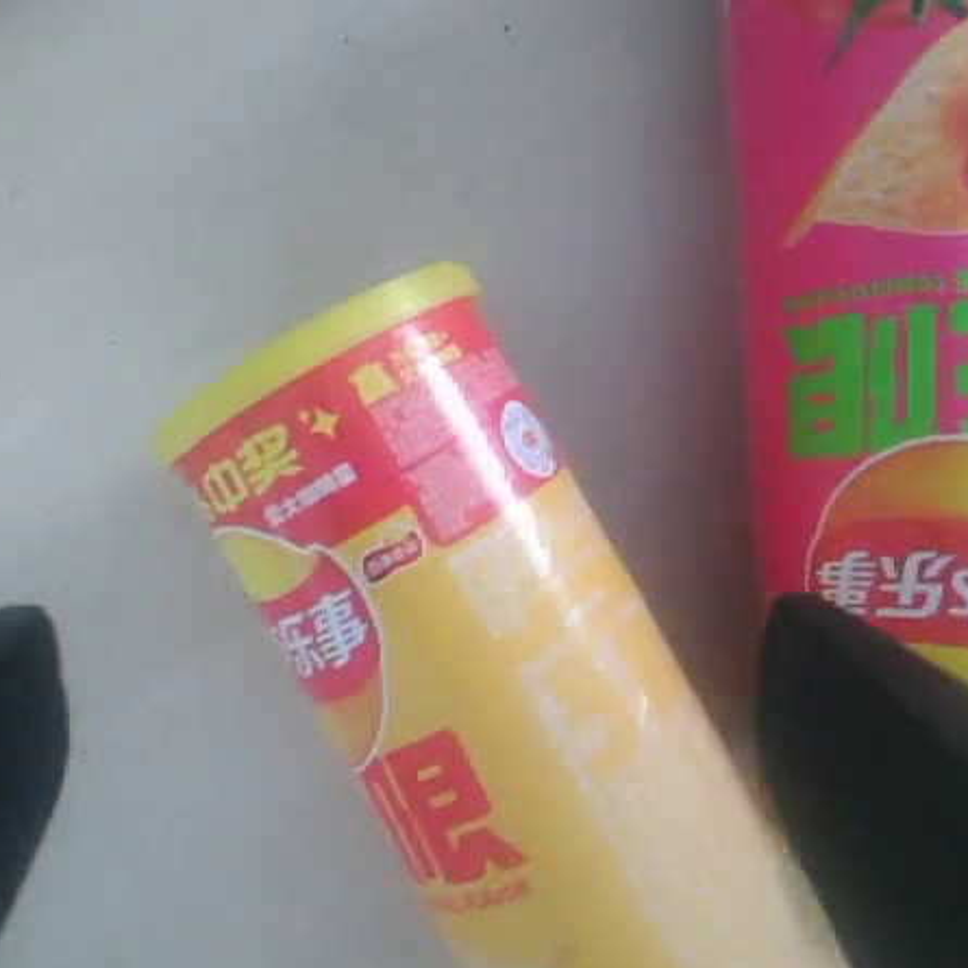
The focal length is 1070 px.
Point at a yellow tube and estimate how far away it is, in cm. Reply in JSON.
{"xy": [462, 655], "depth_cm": 16.8}
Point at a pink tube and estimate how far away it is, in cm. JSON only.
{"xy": [919, 327], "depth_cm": 18.3}
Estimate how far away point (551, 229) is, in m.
0.24
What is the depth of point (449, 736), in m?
0.17
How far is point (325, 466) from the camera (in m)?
0.17
